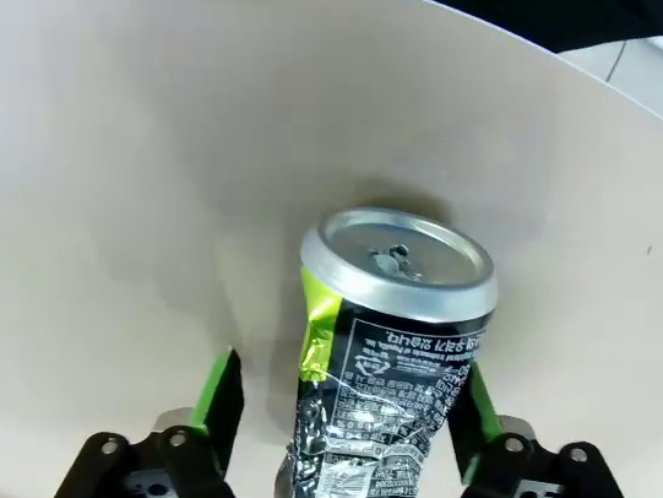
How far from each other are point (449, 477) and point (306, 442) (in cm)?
12.0

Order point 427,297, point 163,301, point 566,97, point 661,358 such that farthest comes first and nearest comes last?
point 661,358 → point 163,301 → point 566,97 → point 427,297

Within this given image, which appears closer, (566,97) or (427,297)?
(427,297)

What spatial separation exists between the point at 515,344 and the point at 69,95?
17.2 cm

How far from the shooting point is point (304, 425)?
0.361 feet

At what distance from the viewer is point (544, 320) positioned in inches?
5.97

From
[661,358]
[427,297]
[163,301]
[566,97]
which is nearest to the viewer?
[427,297]

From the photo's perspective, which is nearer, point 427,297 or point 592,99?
point 427,297

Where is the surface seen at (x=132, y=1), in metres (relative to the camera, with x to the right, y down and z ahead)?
(-0.052, -0.067, 0.098)

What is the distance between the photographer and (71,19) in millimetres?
98

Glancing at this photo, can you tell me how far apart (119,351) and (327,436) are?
0.290 ft

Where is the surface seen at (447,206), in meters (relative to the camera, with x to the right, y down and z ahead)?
(0.035, -0.013, 0.130)

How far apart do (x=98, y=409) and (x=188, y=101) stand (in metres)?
0.13

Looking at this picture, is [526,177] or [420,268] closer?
[420,268]

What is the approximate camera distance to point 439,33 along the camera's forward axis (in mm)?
107

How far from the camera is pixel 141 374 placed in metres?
0.15

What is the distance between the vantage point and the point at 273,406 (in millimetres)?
163

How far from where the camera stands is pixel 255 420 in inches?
6.56

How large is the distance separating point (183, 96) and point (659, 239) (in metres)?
0.17

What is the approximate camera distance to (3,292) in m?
0.14

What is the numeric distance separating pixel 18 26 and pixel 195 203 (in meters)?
0.08

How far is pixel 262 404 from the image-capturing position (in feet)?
0.53

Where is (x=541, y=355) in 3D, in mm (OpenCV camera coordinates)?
(83, 41, 159)
